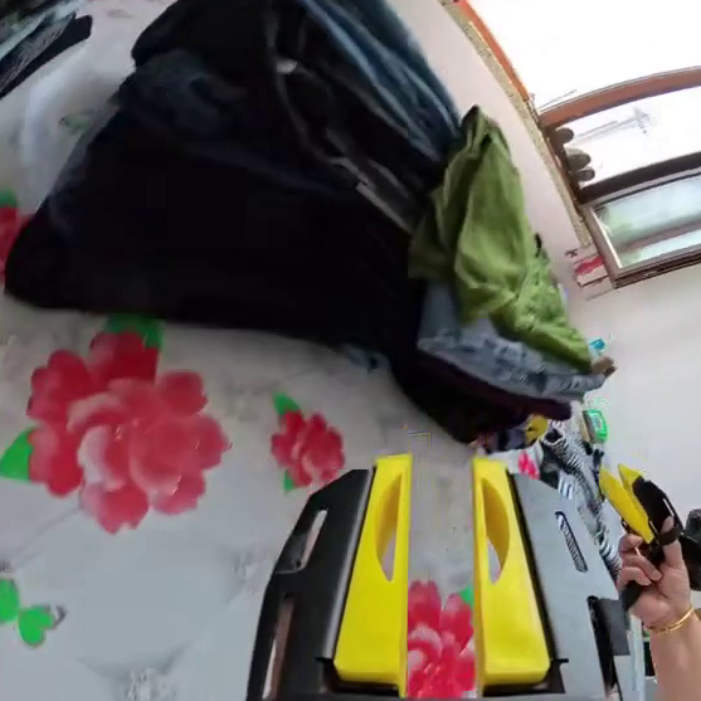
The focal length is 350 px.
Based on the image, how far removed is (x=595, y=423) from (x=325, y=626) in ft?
7.016

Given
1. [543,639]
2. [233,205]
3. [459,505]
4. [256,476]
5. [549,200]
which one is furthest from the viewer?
[549,200]

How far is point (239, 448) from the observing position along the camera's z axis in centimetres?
30.1

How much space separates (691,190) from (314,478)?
2.687 m

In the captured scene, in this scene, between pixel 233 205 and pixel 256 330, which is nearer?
pixel 233 205

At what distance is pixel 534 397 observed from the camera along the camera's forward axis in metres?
0.474

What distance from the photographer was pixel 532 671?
40 mm

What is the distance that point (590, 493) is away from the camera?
83.9 cm

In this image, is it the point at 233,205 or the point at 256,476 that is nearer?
the point at 233,205

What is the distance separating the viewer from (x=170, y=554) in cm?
21.8

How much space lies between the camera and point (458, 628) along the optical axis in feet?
1.143

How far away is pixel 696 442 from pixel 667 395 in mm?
332

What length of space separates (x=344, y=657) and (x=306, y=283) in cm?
26.9

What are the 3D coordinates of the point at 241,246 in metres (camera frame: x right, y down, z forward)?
(-0.080, -0.077, 0.259)

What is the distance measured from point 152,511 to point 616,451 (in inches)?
89.17

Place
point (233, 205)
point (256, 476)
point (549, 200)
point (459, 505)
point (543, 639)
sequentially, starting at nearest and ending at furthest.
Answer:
point (543, 639) → point (233, 205) → point (256, 476) → point (459, 505) → point (549, 200)

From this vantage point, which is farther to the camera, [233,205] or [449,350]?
[449,350]

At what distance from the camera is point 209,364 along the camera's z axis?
32.1 centimetres

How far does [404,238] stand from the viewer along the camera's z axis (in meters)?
0.324

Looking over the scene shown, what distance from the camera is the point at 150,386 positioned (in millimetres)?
274

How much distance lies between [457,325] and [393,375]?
203mm

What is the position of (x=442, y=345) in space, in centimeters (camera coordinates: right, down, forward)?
(8.8, -0.7, 34.2)

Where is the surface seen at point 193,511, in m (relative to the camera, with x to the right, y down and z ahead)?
(-0.128, 0.112, 0.247)
